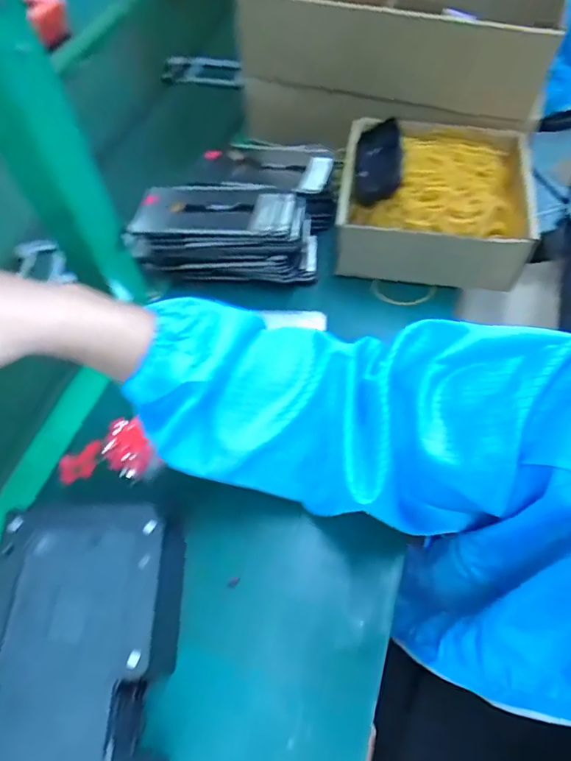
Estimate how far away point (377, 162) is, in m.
0.481
